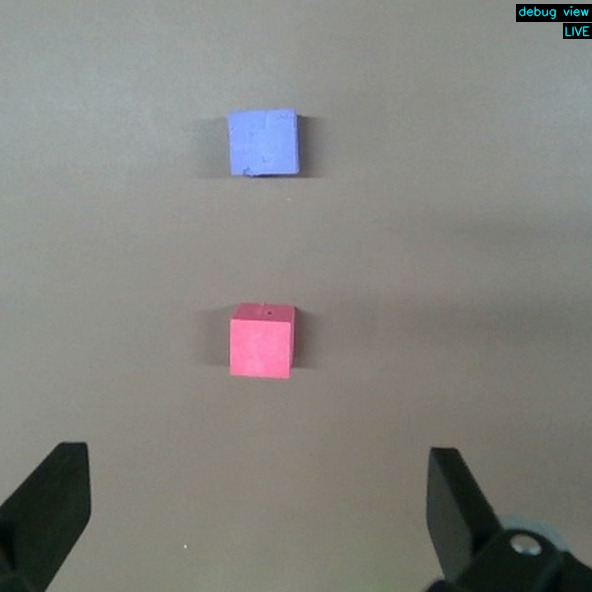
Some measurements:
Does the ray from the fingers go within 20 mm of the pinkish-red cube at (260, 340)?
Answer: No.
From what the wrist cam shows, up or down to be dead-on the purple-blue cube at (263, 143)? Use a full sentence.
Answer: In the gripper's camera frame, the direction toward the purple-blue cube at (263, 143) is up.
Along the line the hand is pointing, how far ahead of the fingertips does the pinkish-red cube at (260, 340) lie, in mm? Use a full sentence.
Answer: The forward distance from the fingertips along the gripper's axis to the pinkish-red cube at (260, 340) is 401 mm.
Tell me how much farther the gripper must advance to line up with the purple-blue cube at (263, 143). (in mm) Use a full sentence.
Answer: Depth-wise, along the approach, the purple-blue cube at (263, 143) lies in front of the fingers by 381 mm.
